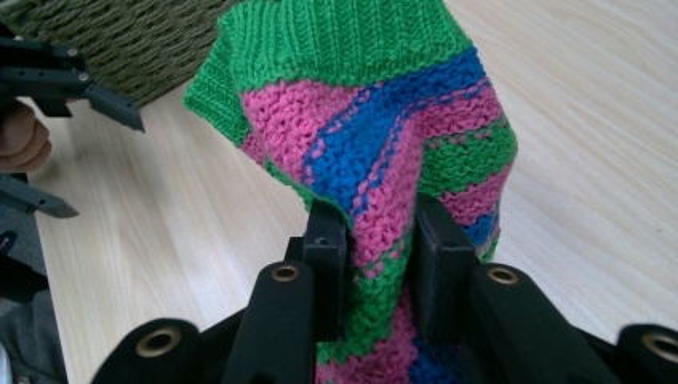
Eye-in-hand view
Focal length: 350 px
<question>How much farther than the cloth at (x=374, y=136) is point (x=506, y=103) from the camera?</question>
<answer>19.1 cm.</answer>
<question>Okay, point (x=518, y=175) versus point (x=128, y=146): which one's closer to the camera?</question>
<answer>Point (x=518, y=175).</answer>
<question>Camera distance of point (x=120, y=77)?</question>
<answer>31.5 cm.</answer>
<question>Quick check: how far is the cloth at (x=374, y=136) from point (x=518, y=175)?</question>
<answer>20.5 cm.</answer>
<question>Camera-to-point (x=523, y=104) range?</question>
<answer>27.1 cm.</answer>
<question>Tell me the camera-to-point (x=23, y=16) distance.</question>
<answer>24.7 cm.</answer>
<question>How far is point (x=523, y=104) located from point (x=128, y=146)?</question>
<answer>35.3 cm.</answer>
